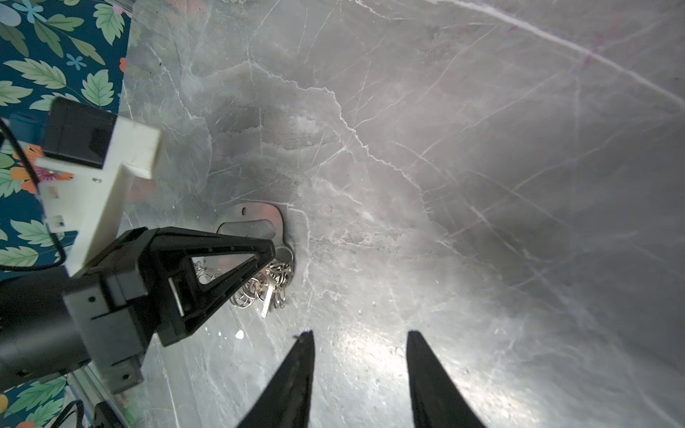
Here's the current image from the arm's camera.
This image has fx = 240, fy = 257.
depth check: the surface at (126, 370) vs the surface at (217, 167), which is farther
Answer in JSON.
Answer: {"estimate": "surface at (217, 167)"}
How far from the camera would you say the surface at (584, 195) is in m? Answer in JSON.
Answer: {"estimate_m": 0.124}
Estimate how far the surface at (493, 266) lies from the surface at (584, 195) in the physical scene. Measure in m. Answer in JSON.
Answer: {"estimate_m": 0.056}
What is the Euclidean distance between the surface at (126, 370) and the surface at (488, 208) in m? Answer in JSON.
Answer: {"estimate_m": 0.215}
